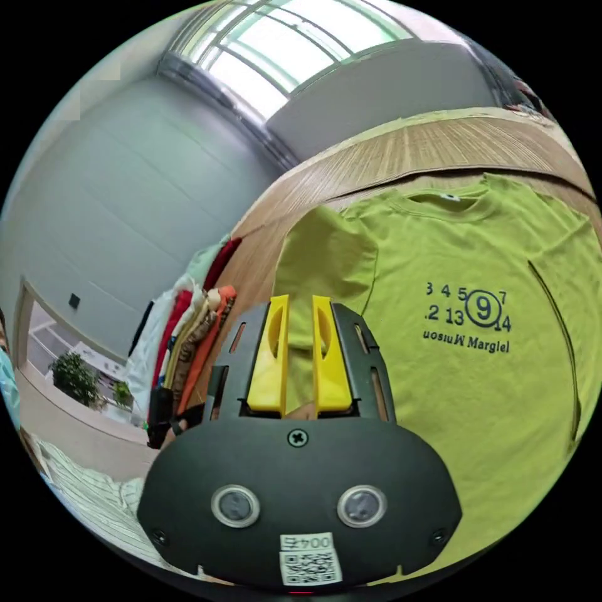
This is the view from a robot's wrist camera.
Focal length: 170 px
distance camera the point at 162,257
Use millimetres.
approximately 1085 mm
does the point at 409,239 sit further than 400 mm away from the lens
no
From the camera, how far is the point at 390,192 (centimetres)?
approximately 23.3 cm
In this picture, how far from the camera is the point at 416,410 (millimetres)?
approximately 103 mm
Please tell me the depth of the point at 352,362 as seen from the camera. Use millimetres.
approximately 73 mm
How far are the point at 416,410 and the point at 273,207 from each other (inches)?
approximately 30.0 in
